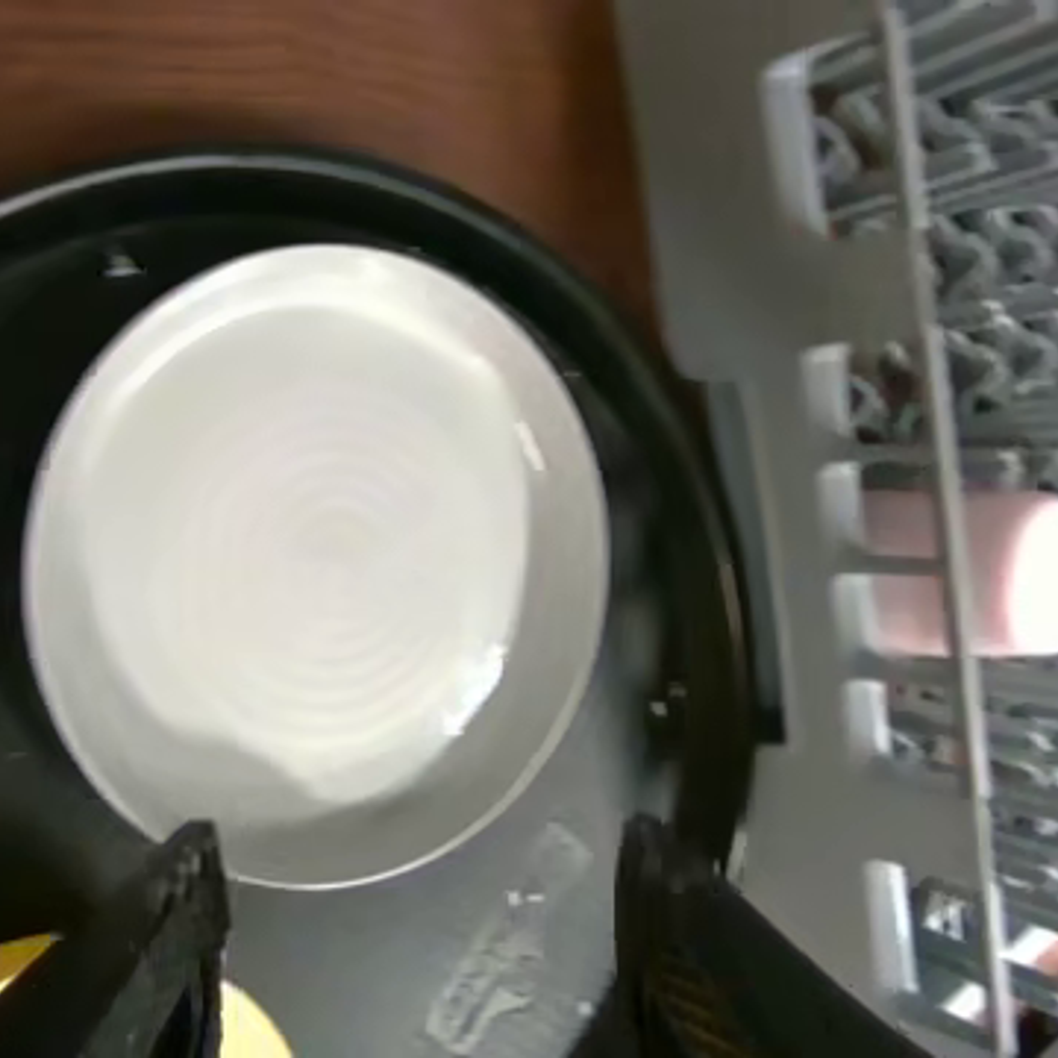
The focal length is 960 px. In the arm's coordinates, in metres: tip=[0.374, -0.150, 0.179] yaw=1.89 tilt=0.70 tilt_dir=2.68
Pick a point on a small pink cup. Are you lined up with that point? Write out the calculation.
Small pink cup: at (985, 568)
Spot straight below the gripper: (69, 667)
Error right in the picture ≈ 0.284 m
Error up in the picture ≈ 0.028 m
Picture right, in the arm's axes = (cos(yaw), sin(yaw)) = (cos(1.89), sin(1.89)) = (-0.314, 0.949)
Picture up, in the arm's axes = (-sin(yaw), cos(yaw)) = (-0.949, -0.314)
Move = error right · picture right + error up · picture up = 0.284 · (-0.314, 0.949) + 0.028 · (-0.949, -0.314) = (-0.116, 0.261) m
New position = tip + move = (0.374, -0.150) + (-0.116, 0.261) = (0.258, 0.111) m
Distance to move = √((-0.116)² + 0.261²) = 0.286 m
Lined up (within 0.02 m)? 0.286 ≥ 0.02, so no
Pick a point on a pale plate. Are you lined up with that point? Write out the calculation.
Pale plate: at (318, 559)
Spot straight below the gripper: (69, 667)
Error right in the picture ≈ 0.075 m
Error up in the picture ≈ 0.029 m
Picture right, in the arm's axes = (cos(yaw), sin(yaw)) = (cos(1.89), sin(1.89)) = (-0.314, 0.949)
Picture up, in the arm's axes = (-sin(yaw), cos(yaw)) = (-0.949, -0.314)
Move = error right · picture right + error up · picture up = 0.075 · (-0.314, 0.949) + 0.029 · (-0.949, -0.314) = (-0.051, 0.062) m
New position = tip + move = (0.374, -0.150) + (-0.051, 0.062) = (0.323, -0.088) m
Distance to move = √((-0.051)² + 0.062²) = 0.080 m
Lined up (within 0.02 m)? 0.080 ≥ 0.02, so no
